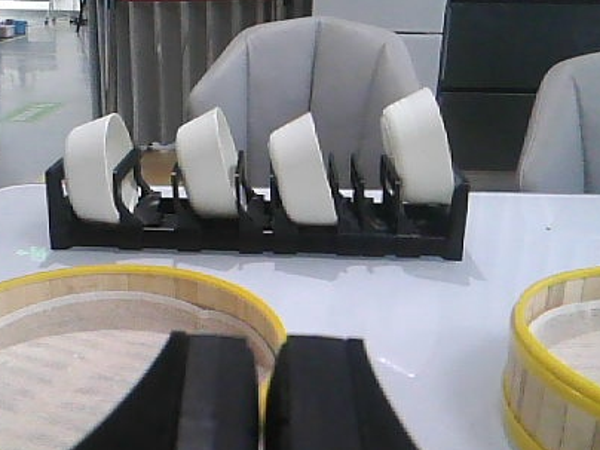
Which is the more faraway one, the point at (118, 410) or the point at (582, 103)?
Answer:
the point at (582, 103)
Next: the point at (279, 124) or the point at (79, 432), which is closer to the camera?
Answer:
the point at (79, 432)
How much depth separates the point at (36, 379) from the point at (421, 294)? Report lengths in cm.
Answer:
19.2 centimeters
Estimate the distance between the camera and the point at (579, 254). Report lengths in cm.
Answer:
73.9 centimeters
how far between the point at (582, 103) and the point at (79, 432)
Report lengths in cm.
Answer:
90.0 centimeters
